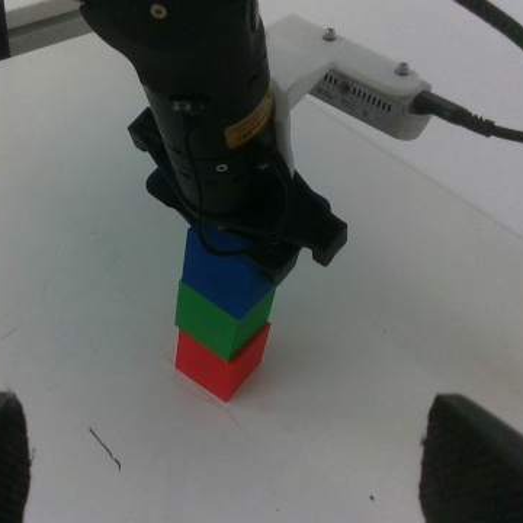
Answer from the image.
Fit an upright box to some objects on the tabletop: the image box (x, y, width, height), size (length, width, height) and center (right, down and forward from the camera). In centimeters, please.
- red cube: [176, 323, 94, 79], [6.6, 3.4, 4.7], [-3.0, 7.9, 48.9] cm

